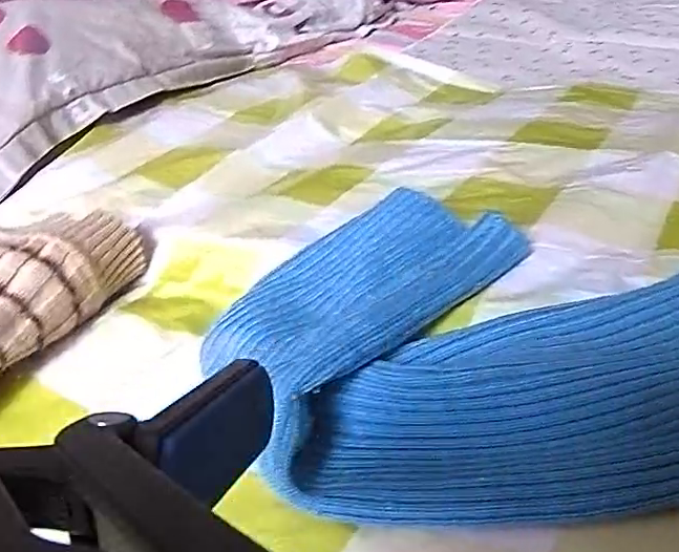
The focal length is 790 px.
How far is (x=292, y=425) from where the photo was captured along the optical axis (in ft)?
0.78

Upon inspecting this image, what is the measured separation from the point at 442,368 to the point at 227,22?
541 mm

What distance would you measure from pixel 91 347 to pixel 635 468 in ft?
0.76

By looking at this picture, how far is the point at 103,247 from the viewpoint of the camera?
1.179 feet

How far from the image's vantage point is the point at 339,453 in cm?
25.0

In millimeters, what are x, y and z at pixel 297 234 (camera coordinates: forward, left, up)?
(380, 20, 20)

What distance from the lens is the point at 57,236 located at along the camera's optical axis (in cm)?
34.8

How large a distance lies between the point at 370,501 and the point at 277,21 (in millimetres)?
619

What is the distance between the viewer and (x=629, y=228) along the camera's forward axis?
34.3 cm

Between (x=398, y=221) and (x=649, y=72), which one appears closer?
(x=398, y=221)

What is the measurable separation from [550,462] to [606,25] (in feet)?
2.23

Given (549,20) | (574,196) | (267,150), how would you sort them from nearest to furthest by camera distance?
(574,196), (267,150), (549,20)

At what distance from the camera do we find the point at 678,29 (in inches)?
29.50

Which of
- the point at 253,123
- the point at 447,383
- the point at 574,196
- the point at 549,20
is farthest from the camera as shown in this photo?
the point at 549,20

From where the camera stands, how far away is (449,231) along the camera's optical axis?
0.34 meters

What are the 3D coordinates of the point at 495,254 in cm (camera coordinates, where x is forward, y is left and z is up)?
(31.2, -6.3, 0.9)

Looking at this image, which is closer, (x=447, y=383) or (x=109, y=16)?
(x=447, y=383)

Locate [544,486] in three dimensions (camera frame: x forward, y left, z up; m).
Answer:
(0.222, -0.058, -0.064)

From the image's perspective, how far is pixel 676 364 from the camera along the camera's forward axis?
0.24 metres

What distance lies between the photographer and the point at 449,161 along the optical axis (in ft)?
1.46

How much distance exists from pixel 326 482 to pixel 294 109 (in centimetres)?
37.8

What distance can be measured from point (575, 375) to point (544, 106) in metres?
0.34

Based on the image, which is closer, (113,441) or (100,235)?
(113,441)
